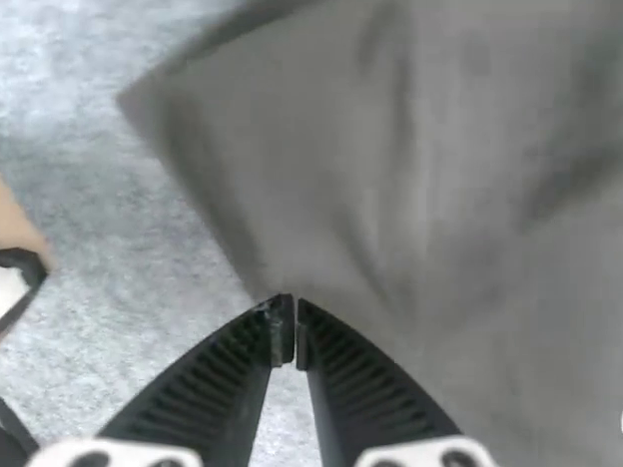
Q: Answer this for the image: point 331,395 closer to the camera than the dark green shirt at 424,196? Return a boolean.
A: true
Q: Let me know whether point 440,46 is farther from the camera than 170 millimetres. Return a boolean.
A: false
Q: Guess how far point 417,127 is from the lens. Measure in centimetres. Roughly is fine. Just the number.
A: 14
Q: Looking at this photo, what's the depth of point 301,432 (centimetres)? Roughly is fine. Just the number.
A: 20
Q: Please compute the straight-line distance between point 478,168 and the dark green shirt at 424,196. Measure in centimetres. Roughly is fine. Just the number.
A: 2
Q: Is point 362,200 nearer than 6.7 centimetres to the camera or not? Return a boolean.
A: false
